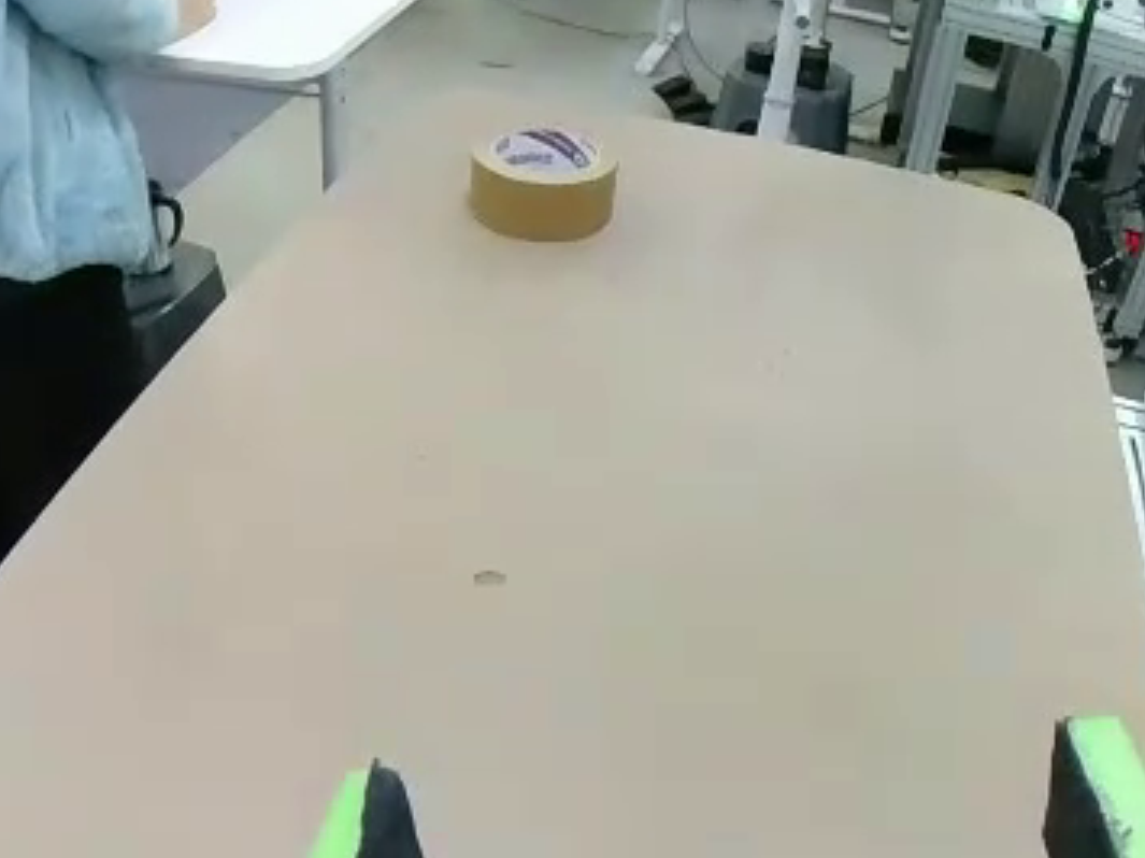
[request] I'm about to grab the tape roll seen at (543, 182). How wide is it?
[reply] ~107mm
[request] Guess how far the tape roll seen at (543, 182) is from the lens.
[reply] ~822mm
